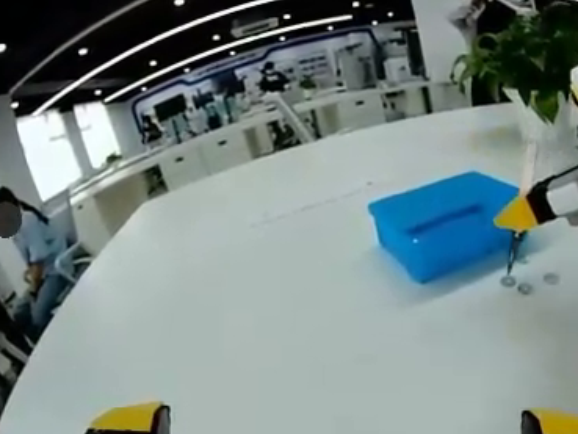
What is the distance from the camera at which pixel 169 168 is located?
269.7 centimetres

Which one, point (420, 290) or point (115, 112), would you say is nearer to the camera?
point (420, 290)

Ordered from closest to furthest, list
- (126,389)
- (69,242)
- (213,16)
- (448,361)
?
(448,361)
(126,389)
(69,242)
(213,16)

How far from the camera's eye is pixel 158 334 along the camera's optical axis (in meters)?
0.373

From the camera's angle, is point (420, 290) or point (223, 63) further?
point (223, 63)

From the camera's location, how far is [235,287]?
16.36 inches

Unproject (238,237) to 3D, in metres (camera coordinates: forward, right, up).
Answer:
(0.557, -0.085, -0.033)

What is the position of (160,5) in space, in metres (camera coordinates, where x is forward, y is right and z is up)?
(3.366, -1.744, 2.674)

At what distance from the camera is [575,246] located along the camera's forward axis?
0.864 ft

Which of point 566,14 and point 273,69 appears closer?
point 566,14

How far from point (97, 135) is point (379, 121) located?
4.890 m

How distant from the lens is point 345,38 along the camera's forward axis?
4.750 metres

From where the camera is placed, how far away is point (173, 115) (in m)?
5.229

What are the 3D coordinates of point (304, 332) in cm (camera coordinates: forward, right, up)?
(30.2, 1.3, -11.0)

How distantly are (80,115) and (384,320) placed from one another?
6.231 m

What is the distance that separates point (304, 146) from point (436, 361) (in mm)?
908

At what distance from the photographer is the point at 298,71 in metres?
4.984

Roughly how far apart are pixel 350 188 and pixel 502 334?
16.53 inches

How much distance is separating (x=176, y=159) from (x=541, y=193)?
277.5 cm

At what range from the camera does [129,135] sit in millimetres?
5296

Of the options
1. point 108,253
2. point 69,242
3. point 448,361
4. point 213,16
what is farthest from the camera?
point 213,16

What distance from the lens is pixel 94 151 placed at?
5.031 m

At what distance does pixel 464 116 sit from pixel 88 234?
3.126 metres
